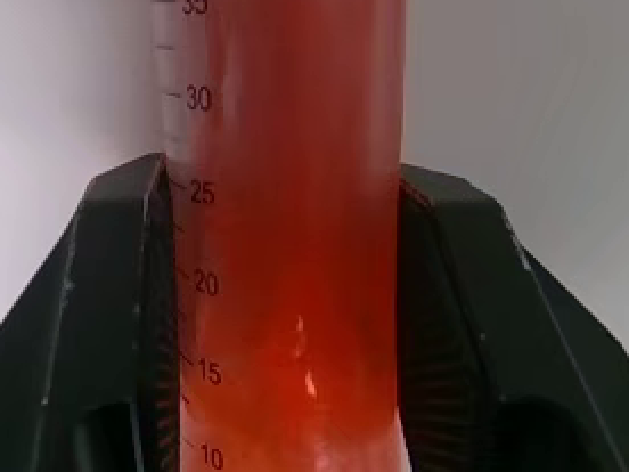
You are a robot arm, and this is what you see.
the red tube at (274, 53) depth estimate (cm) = 8.1
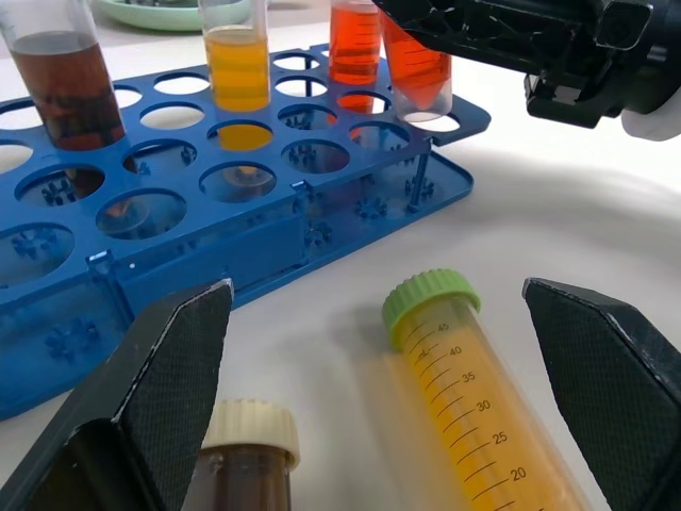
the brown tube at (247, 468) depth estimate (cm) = 10.3
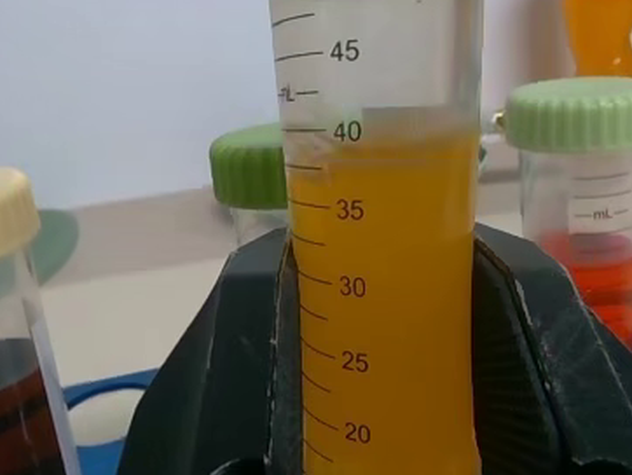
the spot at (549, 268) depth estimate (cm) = 8.0
